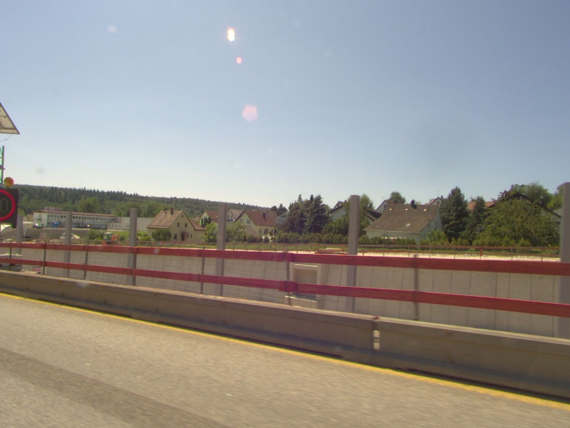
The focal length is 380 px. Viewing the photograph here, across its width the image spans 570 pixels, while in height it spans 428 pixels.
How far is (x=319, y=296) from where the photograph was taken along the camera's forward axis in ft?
111

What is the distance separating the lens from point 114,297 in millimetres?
6966

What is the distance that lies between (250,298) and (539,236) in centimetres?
4010

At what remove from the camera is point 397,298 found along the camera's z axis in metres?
30.9

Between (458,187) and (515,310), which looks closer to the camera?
(515,310)

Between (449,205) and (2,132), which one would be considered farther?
(449,205)

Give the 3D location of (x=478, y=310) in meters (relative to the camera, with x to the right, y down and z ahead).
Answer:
(14.16, 6.85, 27.95)

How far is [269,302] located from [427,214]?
40912 millimetres

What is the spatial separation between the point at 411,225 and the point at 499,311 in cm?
3748

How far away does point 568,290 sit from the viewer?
8.44 m

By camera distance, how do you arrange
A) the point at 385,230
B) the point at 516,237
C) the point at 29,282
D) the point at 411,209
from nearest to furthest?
the point at 29,282
the point at 516,237
the point at 385,230
the point at 411,209

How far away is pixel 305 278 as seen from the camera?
3565cm

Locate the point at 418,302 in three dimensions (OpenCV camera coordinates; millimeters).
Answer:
(10596, 6732, 30031)

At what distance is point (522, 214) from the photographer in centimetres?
5415

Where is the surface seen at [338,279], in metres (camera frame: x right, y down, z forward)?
(4.78, 5.67, 33.68)

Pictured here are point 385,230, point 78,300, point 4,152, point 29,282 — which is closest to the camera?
point 78,300

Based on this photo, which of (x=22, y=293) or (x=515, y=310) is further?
(x=515, y=310)

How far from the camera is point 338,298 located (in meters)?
33.2

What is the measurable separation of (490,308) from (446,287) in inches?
126

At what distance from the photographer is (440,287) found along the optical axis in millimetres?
29565

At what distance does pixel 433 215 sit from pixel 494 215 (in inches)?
436

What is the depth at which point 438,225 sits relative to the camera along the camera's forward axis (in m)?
68.2

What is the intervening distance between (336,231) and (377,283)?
39668mm
